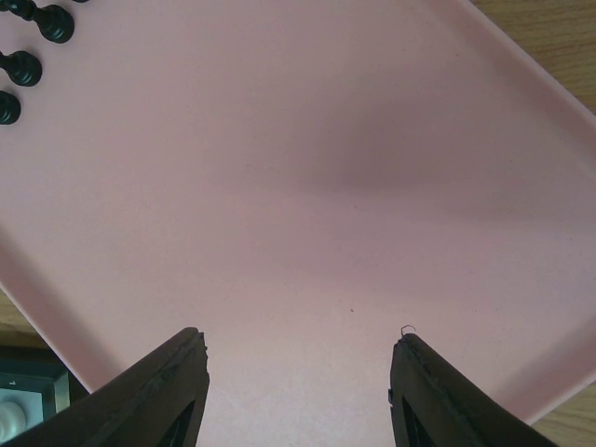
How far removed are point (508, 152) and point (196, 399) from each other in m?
0.131

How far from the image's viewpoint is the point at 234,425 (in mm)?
166

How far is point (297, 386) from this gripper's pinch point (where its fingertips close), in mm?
73

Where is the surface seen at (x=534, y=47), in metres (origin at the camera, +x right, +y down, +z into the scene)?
(0.085, -0.063, 0.130)

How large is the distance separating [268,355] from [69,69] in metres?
0.160

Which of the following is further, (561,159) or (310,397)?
(310,397)

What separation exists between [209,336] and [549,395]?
5.34 inches

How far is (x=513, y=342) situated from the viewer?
138 mm

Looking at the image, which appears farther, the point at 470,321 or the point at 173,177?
the point at 173,177

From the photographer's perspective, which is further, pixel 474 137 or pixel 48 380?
pixel 48 380

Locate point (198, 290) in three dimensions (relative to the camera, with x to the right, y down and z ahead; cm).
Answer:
(-4.5, 3.0, 16.4)

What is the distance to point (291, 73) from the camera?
0.481 ft

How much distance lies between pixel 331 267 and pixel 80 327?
0.416ft

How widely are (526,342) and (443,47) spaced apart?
115mm

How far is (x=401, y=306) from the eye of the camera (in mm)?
146

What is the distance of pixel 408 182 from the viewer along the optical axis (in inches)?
5.56

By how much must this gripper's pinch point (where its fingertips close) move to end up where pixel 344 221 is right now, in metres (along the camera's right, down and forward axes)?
(0.017, -0.035, 0.052)

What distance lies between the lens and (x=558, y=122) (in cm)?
12.5

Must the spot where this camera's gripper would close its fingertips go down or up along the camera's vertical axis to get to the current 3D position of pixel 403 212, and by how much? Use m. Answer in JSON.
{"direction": "up", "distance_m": 0.038}

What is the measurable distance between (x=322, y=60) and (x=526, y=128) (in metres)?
0.080

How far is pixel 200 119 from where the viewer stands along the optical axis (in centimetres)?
15.7

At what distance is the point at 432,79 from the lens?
0.446 feet

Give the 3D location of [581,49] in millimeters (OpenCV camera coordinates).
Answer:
(99, -61, 127)

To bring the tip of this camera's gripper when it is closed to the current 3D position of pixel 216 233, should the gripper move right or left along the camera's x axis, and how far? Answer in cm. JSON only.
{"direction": "left", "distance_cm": 3.7}

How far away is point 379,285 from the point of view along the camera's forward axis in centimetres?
14.7
